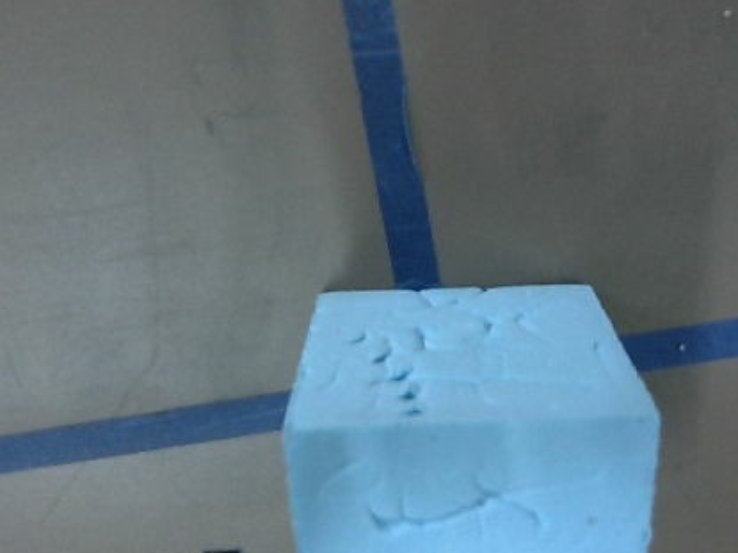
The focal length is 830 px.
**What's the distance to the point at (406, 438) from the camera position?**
Roughly 13.1 centimetres

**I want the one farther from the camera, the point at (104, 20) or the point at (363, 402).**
The point at (104, 20)

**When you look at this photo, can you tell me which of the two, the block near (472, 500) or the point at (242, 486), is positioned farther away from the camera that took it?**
The point at (242, 486)

